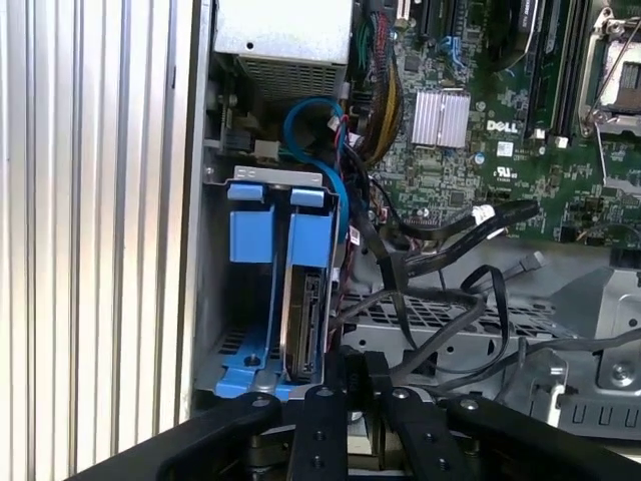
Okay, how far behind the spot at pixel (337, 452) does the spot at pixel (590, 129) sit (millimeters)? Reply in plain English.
Roughly 244 mm farther from the camera.

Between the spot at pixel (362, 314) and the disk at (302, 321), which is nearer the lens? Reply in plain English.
The disk at (302, 321) is nearer.

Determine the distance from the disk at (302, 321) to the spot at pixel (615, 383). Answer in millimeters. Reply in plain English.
I'd say 230 mm.

